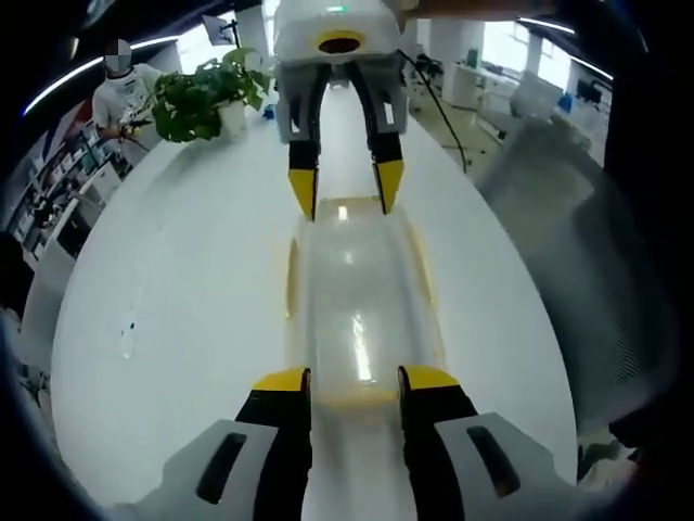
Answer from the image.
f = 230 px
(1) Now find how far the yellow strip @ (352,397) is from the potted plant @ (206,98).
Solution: Roughly 66.9 cm.
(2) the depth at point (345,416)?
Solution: Roughly 17.2 cm.
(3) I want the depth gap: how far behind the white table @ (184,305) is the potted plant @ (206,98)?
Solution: Roughly 13.2 cm.
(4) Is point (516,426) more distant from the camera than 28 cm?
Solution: Nope.
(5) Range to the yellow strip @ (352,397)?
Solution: Roughly 18.3 cm.
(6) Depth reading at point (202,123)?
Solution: Roughly 43.4 cm.
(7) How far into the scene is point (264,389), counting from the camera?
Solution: Roughly 7.7 cm.
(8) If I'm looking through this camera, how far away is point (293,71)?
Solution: Roughly 11.7 cm.
